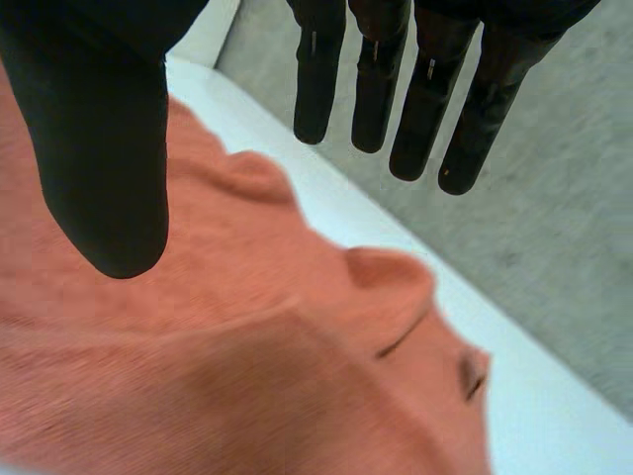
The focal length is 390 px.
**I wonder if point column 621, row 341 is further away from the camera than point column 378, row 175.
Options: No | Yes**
No

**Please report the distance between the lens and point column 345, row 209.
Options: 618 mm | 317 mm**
618 mm

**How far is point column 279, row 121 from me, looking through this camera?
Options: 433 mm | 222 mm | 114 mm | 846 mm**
846 mm

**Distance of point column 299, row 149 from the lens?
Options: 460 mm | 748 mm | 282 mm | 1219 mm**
748 mm

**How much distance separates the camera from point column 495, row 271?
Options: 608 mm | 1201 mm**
608 mm

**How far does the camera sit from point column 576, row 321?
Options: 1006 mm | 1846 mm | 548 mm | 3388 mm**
548 mm

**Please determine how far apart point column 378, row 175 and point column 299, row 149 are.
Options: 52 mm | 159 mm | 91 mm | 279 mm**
159 mm

